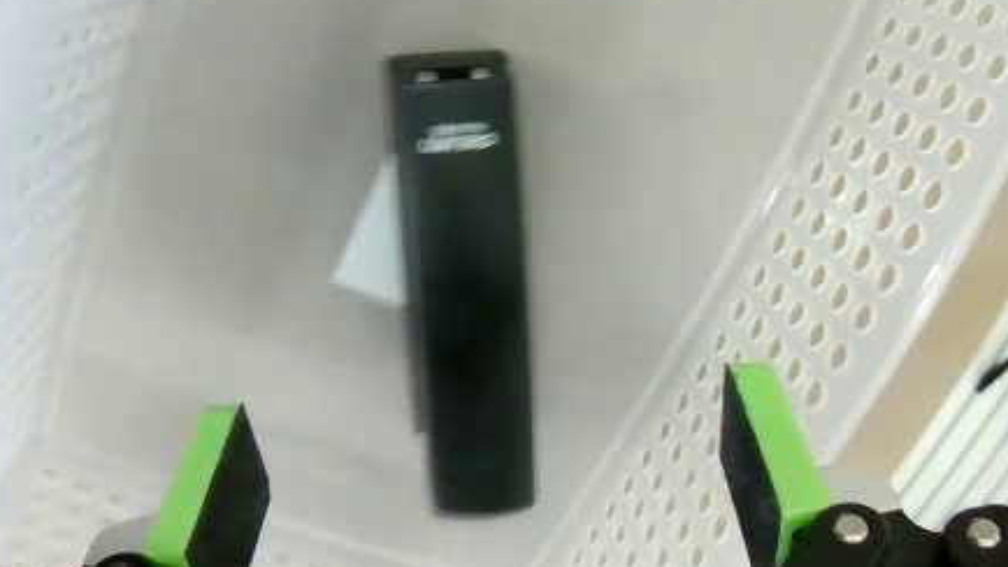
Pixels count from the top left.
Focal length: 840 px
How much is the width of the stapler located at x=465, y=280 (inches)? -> 1.1 in
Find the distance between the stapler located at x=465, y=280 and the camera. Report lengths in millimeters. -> 198 mm
